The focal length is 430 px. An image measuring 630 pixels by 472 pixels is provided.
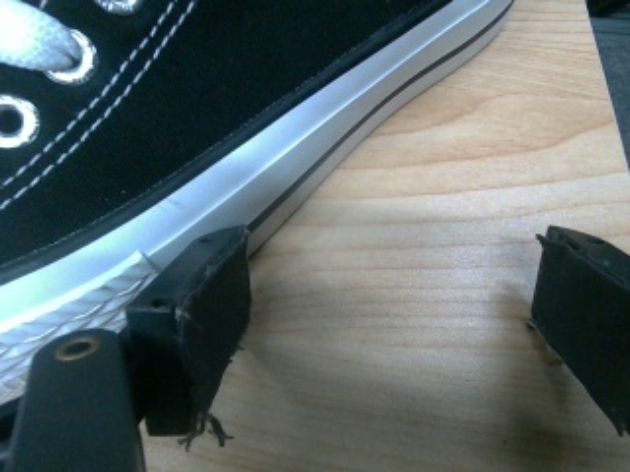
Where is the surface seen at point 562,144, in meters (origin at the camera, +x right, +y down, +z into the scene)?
(0.076, -0.028, 0.126)

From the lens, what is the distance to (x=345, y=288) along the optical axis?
0.365ft

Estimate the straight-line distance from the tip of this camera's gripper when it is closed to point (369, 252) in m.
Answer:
0.005

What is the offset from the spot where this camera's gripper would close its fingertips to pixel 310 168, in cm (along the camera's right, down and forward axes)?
(-1.9, -2.4, 0.2)

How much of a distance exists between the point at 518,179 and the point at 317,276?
6.6 cm

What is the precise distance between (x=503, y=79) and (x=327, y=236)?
84mm

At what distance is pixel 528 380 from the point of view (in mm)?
97

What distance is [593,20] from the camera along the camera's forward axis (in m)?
1.04

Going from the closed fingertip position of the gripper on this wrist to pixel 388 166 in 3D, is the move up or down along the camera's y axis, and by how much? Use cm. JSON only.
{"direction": "up", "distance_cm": 2.7}

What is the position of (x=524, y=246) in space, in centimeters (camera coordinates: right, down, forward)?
(5.7, 0.3, 11.2)

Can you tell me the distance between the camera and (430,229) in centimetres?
11.7

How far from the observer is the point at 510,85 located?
139 millimetres

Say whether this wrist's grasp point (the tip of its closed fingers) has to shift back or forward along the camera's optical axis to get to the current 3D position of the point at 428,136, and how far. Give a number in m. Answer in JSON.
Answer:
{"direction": "forward", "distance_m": 0.020}

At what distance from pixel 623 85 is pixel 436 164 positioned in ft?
3.62

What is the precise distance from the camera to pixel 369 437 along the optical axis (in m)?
0.10

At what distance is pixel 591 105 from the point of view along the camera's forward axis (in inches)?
5.21

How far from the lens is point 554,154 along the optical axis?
12.5 cm

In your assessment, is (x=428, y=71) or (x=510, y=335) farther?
(x=428, y=71)

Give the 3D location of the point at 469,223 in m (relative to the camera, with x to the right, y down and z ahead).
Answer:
(0.043, -0.004, 0.116)

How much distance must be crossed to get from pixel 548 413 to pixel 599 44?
4.045ft

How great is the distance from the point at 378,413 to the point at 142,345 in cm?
5.7

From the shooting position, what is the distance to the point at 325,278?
113 millimetres

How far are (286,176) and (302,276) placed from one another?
0.087 ft

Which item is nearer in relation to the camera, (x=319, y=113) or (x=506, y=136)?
(x=319, y=113)
